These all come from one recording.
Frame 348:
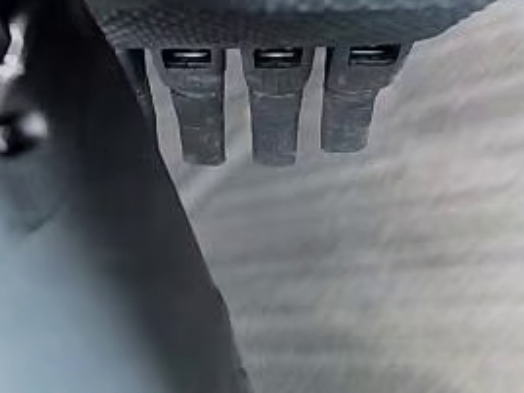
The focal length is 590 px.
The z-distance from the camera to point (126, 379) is 6 cm.
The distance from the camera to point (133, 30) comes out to 8 cm.
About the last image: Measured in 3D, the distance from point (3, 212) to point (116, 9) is 3 cm.
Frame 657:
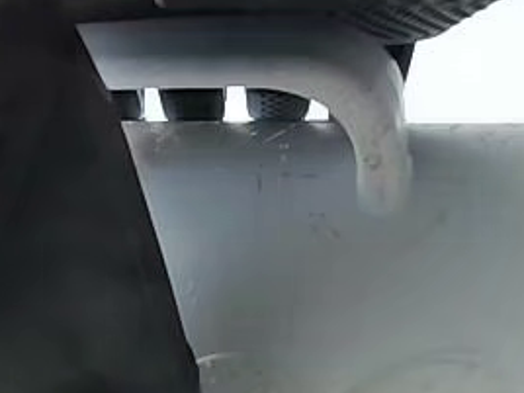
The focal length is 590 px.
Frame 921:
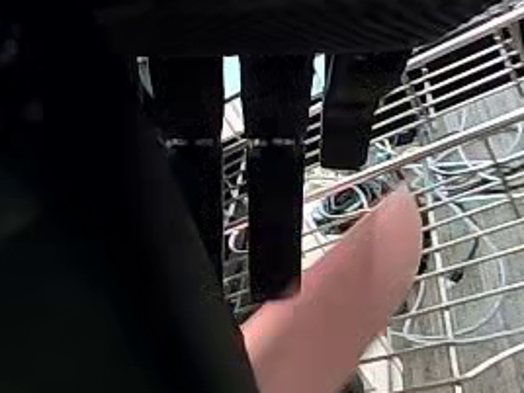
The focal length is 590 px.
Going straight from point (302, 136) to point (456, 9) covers 6 cm.
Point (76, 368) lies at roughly 5 cm from the camera.
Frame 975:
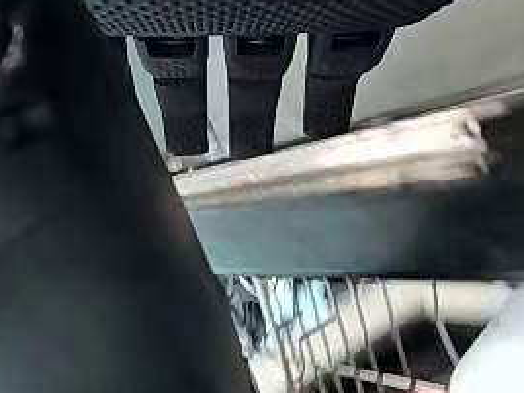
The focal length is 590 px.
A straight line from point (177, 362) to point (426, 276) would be 7 cm long.
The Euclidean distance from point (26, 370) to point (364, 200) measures 8 cm.
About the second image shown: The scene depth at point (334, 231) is 8 cm.
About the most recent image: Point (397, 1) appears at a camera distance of 8 cm.
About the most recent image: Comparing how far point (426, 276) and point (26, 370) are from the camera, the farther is point (426, 276).
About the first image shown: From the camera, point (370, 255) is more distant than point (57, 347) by 57 cm.
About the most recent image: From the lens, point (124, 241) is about 6 cm away.
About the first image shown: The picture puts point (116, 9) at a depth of 7 cm.
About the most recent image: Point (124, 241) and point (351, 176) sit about 7 cm from each other.
